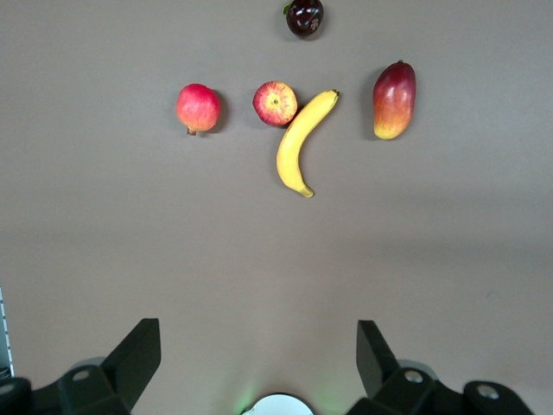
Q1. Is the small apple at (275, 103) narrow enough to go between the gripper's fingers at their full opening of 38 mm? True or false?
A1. false

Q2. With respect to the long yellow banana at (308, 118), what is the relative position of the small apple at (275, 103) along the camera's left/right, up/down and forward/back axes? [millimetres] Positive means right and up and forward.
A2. -55, 20, -21

